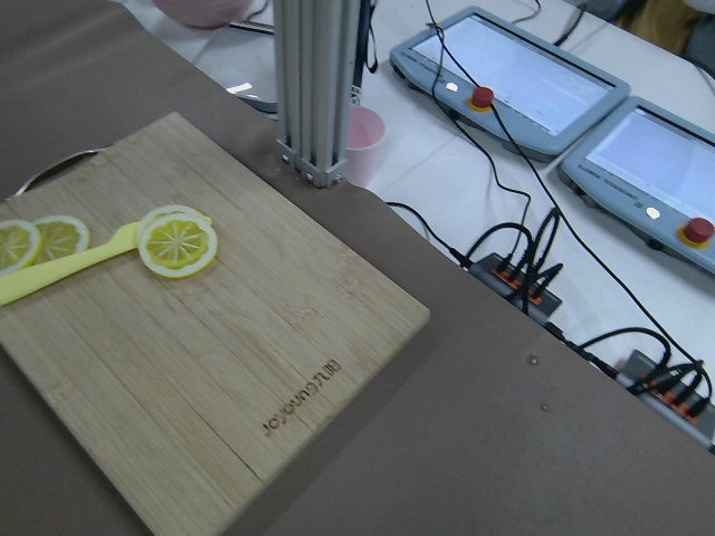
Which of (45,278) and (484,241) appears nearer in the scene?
(45,278)

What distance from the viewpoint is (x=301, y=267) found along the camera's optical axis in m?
0.410

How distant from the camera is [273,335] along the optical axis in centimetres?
37.8

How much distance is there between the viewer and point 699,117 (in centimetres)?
70.6

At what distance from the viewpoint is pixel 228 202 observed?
1.431 feet

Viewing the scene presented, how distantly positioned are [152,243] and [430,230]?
0.306m

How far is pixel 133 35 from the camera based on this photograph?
0.568 metres

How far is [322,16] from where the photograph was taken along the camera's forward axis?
0.360 meters

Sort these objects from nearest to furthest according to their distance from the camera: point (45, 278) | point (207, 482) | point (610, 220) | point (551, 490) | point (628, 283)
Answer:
point (207, 482) → point (551, 490) → point (45, 278) → point (628, 283) → point (610, 220)

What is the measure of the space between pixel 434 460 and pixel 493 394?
0.068 metres

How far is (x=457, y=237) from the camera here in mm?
583

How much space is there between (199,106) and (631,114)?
0.560m

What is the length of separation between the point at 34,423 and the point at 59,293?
92 millimetres

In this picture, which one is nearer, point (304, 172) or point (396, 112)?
point (304, 172)

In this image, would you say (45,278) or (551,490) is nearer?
(551,490)

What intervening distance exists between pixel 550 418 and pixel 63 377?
1.122ft

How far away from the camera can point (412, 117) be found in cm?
68.3

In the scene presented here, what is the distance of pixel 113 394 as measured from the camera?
1.128 feet

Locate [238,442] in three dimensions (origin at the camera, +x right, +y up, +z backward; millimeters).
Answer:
(-78, -115, -337)

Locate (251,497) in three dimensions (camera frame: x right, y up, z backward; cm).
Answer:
(-6.9, -14.9, -33.2)

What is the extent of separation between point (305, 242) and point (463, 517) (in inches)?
9.10

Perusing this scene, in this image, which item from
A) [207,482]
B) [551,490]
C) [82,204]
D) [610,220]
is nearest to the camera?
[207,482]

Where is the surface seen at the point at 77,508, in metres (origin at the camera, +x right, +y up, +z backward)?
(-0.175, -0.151, -0.321)
